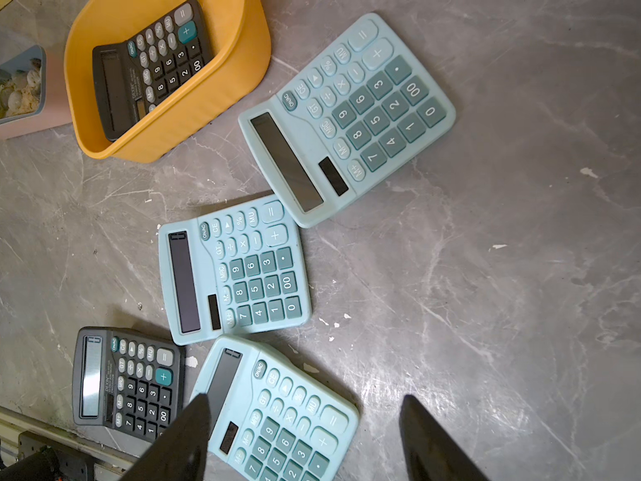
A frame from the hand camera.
Q: which way does the light-blue calculator near [285, 425] need to move to get to the black calculator near [141, 68]? left or right?
A: Left
Q: For the pale blue calculator near [365, 109], the stationary target, which direction must the black calculator near [141, 68] be moved horizontally in the image?
A: Right
Q: Vertical direction only, in the image: which way is the pale blue calculator near [365, 109] from the light-blue calculator near [285, 425], up or down?
A: Up
Q: Does the pale blue calculator near [365, 109] come in narrower than 10 inches? True or false?
A: True
Q: The orange storage box near [105, 23] is the target. Which way does the light-blue calculator near [285, 425] have to move in the image to reach it, right or left?
A: Left
Q: Starting from the black calculator near [141, 68], which way in the image do you go to reach the light-blue calculator near [285, 425]: up or down?
A: Down
